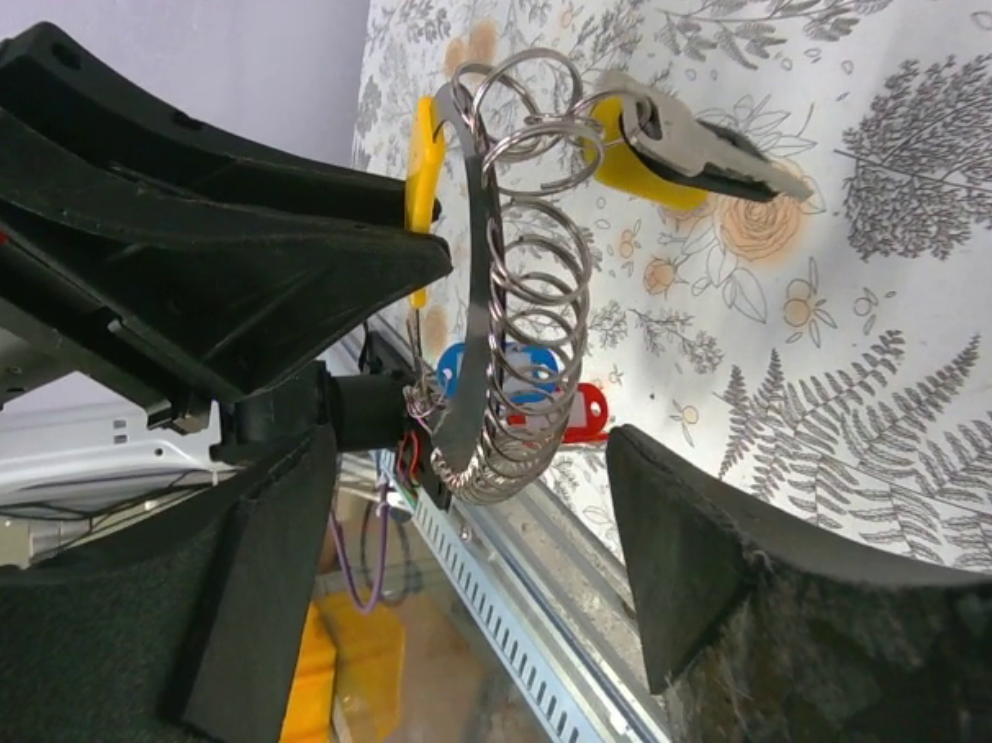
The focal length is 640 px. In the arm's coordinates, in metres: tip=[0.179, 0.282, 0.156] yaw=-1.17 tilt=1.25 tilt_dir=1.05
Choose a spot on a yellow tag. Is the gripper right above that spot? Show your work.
Yellow tag: pixel (428, 146)
Spot straight below the gripper: (853, 407)
Offset right in the image ≈ -0.015 m
Offset up in the image ≈ 0.072 m
Image right, in the arm's axes = (cos(yaw), sin(yaw)) = (cos(-1.17), sin(-1.17)) = (0.390, -0.921)
Image up, in the arm's axes = (-sin(yaw), cos(yaw)) = (0.921, 0.390)
Move = offset right * image right + offset up * image up = -0.015 * (0.390, -0.921) + 0.072 * (0.921, 0.390) = (0.060, 0.042) m
Target = tip + move = (0.179, 0.282) + (0.060, 0.042) = (0.239, 0.324) m
Distance to move = sqrt(0.060^2 + 0.042^2) = 0.073 m
Lined up (within 0.02 m)? 0.073 >= 0.02, so no
